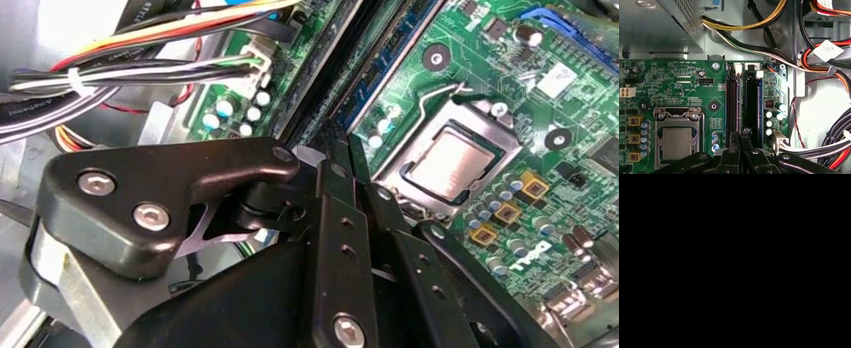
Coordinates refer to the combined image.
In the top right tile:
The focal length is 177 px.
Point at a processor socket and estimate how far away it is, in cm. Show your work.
Location: (677, 139)
Opposite edges: (661, 144), (692, 143)
Apparent size = √((692 − 661)² + (144 − 143)²) = 31 px
Physical size ≈ 3.2 cm
Depth = focal length × physical size ÷ apparent size = 177 × 3.2 ÷ 31 = 18.3 cm
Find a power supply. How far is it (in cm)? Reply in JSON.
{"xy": [632, 15], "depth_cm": 7.5}
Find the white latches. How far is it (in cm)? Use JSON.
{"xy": [760, 74], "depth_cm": 17.4}
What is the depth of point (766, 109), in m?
0.184
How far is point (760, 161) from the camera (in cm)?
9.2
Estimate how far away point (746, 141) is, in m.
0.124
